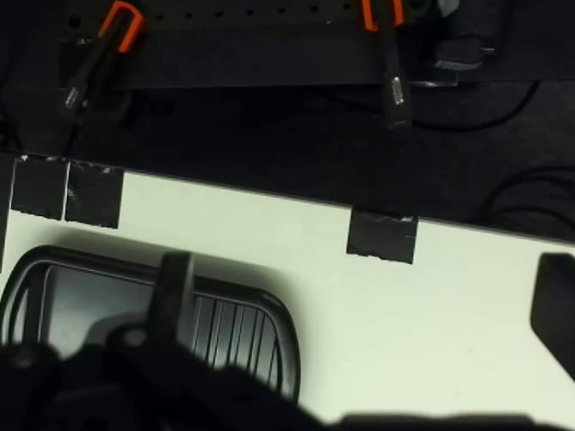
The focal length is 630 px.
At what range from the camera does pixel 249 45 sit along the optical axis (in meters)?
0.507

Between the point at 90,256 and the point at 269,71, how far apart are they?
20.9 cm

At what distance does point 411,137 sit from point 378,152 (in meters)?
0.073

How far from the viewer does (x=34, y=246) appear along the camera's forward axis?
53.5 centimetres

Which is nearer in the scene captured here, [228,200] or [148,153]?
[228,200]

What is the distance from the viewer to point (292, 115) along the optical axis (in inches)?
52.37

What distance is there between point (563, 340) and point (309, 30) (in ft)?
1.282

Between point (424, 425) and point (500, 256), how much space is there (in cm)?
40.5

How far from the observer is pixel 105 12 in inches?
20.52

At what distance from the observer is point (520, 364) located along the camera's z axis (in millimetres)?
486

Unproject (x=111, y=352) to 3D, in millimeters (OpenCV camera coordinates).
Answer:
(-31, 24, 110)

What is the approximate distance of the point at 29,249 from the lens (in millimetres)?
536

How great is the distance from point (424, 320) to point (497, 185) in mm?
866

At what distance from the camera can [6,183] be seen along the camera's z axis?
53.4cm

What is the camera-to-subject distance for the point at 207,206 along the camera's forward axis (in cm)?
50.8

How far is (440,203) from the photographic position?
1309 mm

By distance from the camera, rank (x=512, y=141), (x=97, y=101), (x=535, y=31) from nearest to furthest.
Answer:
1. (x=535, y=31)
2. (x=97, y=101)
3. (x=512, y=141)

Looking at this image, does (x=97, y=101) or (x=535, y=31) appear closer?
(x=535, y=31)

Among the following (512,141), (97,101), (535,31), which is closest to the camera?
(535,31)

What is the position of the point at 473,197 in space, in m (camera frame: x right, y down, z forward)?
(0.370, -0.037, 1.298)

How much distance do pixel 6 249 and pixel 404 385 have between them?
1.162 ft

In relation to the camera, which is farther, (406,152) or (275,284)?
(406,152)

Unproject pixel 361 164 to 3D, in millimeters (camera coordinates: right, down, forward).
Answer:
(150, -106, 1322)
